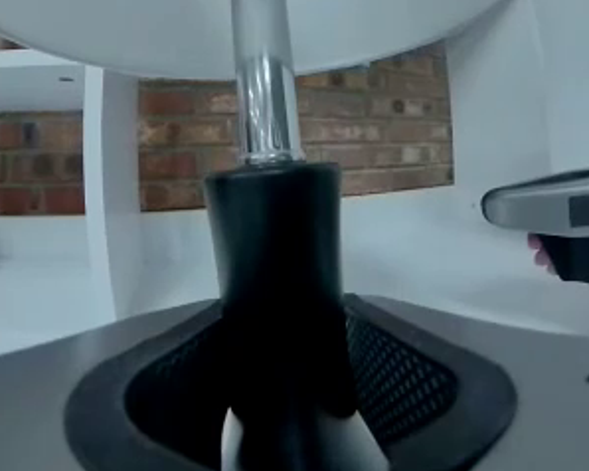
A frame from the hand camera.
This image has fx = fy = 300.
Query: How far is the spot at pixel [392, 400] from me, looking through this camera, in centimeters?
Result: 8.7
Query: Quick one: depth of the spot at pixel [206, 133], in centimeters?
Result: 50.5
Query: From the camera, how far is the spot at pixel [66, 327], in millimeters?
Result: 247
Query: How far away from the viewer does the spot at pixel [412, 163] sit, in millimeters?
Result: 701
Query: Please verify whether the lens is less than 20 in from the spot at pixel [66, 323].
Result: Yes
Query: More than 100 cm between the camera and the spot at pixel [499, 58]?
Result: No
